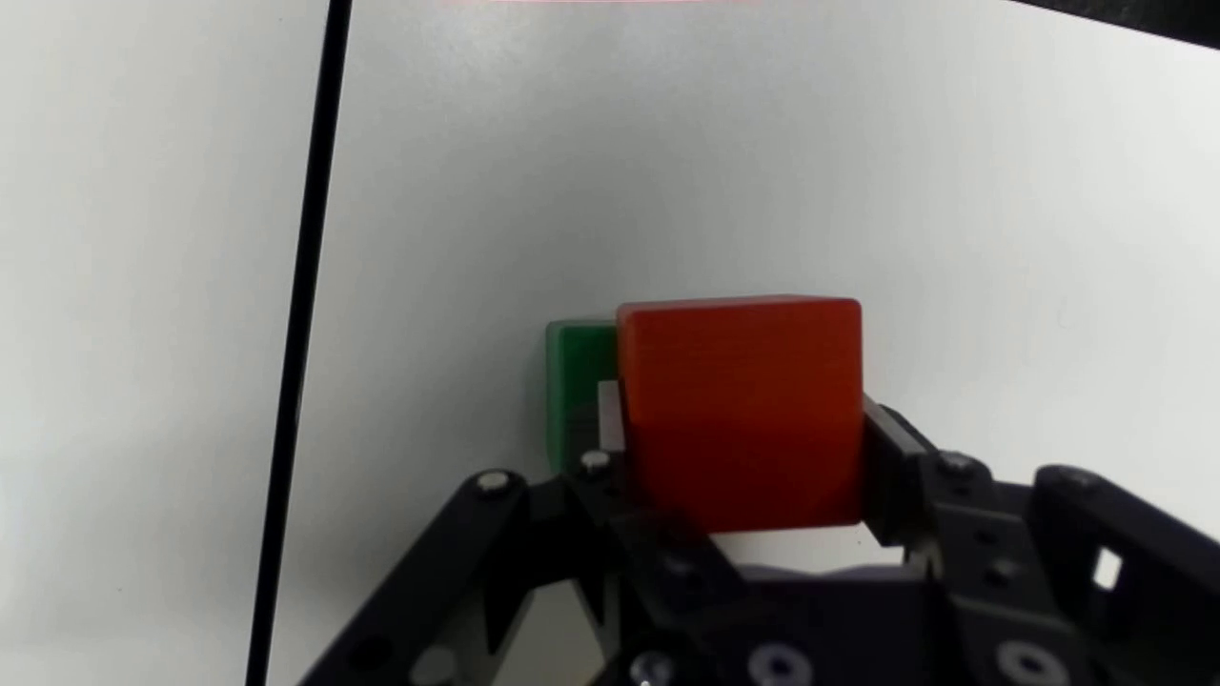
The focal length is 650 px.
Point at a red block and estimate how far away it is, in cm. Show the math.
Position in the image: (743, 400)
Edges: (625, 420), (863, 409)
Apparent span = sqrt((863 - 625)^2 + (420 - 409)^2) = 238 px
True span ≈ 5.3 cm
Depth = focal length * true span / apparent span = 650 * 5.3 / 238 = 14.5 cm
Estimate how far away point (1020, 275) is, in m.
0.26
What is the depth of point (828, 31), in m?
0.24
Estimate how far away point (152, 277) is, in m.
0.22
